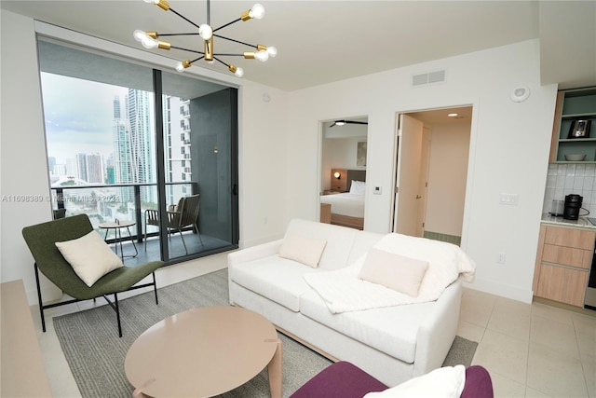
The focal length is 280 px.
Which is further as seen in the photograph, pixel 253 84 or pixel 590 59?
pixel 253 84

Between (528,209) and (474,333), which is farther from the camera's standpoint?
(528,209)

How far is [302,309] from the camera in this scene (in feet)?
6.91

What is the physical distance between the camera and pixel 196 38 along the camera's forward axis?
10.0 feet

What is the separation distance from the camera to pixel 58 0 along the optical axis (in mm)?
2359

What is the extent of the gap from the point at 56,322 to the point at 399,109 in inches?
173

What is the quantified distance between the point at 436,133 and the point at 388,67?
7.68 feet

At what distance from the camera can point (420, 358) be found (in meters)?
1.55

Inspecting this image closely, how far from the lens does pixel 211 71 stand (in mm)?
4023

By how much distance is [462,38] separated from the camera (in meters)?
2.86

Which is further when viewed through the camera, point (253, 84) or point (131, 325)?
point (253, 84)

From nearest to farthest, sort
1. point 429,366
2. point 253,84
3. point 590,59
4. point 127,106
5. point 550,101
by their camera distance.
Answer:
point 429,366 → point 590,59 → point 550,101 → point 127,106 → point 253,84

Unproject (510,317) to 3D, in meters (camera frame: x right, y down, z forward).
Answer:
(2.05, 1.14, 2.69)

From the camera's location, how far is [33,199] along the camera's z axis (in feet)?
8.99

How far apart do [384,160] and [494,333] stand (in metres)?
2.36

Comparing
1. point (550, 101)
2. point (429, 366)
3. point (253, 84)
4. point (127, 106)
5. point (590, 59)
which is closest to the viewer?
point (429, 366)

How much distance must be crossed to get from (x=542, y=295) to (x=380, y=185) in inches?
84.3

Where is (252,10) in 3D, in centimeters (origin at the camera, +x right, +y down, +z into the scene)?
(-27, -114, 168)

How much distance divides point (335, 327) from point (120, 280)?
191 centimetres

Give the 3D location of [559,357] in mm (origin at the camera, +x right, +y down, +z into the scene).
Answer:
(1990, 1206, 2125)

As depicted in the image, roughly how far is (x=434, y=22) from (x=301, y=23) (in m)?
1.23

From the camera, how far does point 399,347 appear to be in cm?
160

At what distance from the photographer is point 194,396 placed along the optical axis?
4.16ft
